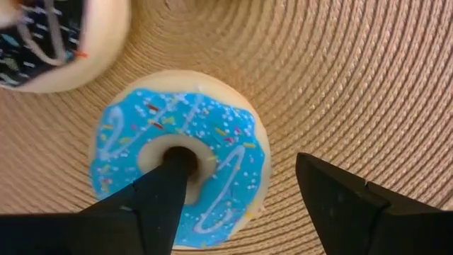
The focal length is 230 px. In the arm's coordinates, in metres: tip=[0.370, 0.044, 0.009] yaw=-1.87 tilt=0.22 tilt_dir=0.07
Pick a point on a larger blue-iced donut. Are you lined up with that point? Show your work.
Larger blue-iced donut: pixel (211, 127)
Where the gripper would land: (247, 165)
Gap right in the image ≈ -0.014 m
Gap up in the image ≈ 0.021 m
Image right, in the arm's axes = (cos(yaw), sin(yaw)) = (cos(-1.87), sin(-1.87)) = (-0.295, -0.956)
Image up, in the arm's axes = (-sin(yaw), cos(yaw)) = (0.956, -0.295)
Move = gap right · image right + gap up · image up = -0.014 · (-0.295, -0.956) + 0.021 · (0.956, -0.295) = (0.024, 0.007) m
Goal = tip + move = (0.370, 0.044) + (0.024, 0.007) = (0.394, 0.051) m
Distance to move = √(0.024² + 0.007²) = 0.025 m
Lined up (within 0.02 m)? 0.025 ≥ 0.02, so no
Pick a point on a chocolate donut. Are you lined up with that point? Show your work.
Chocolate donut: pixel (42, 42)
Where the gripper would land: (247, 165)
Gap right in the image ≈ -0.077 m
Gap up in the image ≈ 0.053 m
Image right, in the arm's axes = (cos(yaw), sin(yaw)) = (cos(-1.87), sin(-1.87)) = (-0.295, -0.956)
Image up, in the arm's axes = (-sin(yaw), cos(yaw)) = (0.956, -0.295)
Move = gap right · image right + gap up · image up = -0.077 · (-0.295, -0.956) + 0.053 · (0.956, -0.295) = (0.073, 0.058) m
Goal = tip + move = (0.370, 0.044) + (0.073, 0.058) = (0.443, 0.102) m
Distance to move = √(0.073² + 0.058²) = 0.093 m
Lined up (within 0.02 m)? 0.093 ≥ 0.02, so no
